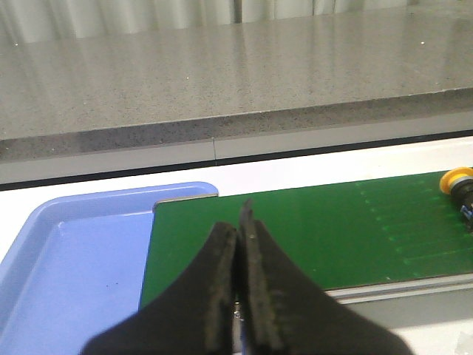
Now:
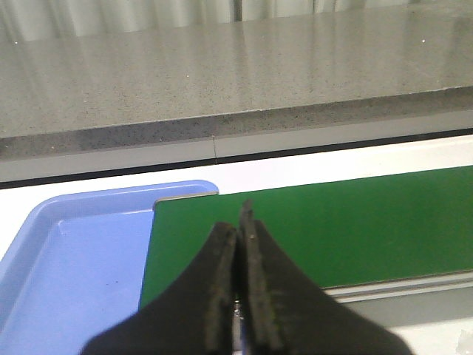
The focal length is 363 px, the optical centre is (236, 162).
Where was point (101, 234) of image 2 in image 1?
[101, 236]
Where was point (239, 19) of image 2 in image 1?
[239, 21]
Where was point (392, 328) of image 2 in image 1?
[393, 329]
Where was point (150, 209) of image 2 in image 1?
[150, 211]
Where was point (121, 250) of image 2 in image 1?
[121, 251]
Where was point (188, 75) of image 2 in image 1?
[188, 77]
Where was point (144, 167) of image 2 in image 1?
[144, 169]
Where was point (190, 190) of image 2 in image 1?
[190, 191]
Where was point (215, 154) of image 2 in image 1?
[215, 156]
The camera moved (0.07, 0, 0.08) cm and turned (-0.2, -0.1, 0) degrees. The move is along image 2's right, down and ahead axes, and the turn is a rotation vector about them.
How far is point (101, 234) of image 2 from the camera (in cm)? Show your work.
Same point in image 1: (101, 236)
Lens distortion: small
With the camera's turn undone = (101, 236) rotated by (0.2, 0.1, 0) degrees = (102, 235)
Disparity in x = 102 − 101 = 1 px, too small to triangulate
Depth by eye ≈ 49.1 cm
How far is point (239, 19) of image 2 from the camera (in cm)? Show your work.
Same point in image 1: (239, 21)
Lens distortion: small
With the camera's turn undone = (239, 21) rotated by (0.2, 0.1, 0) degrees = (240, 20)
Disparity in x = 240 − 239 = 1 px, too small to triangulate
Depth by eye ≈ 104.0 cm
